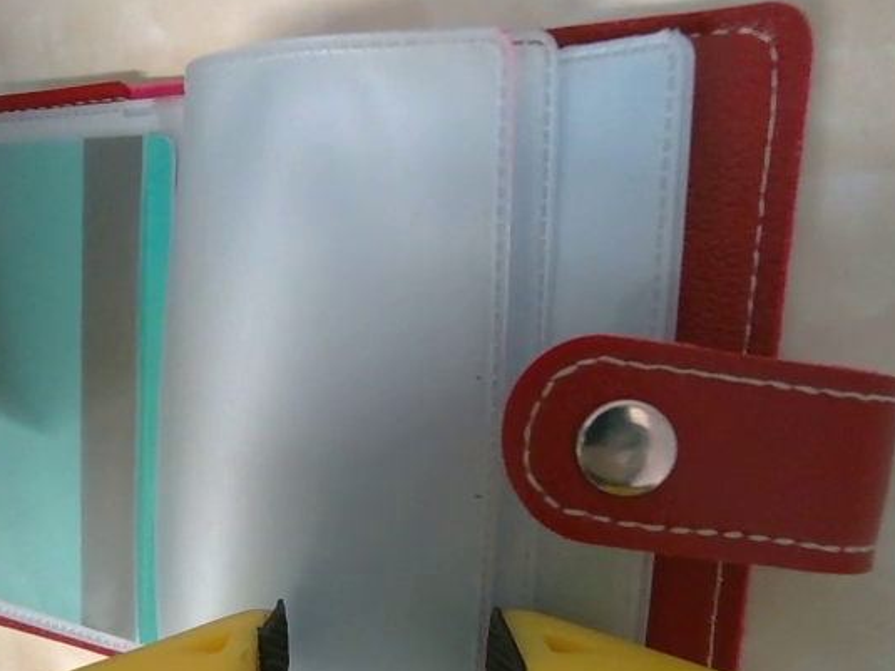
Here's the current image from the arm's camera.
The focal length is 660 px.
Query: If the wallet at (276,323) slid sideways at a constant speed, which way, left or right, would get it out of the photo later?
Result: right
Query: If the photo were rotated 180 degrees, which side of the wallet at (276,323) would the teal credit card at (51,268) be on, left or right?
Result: right
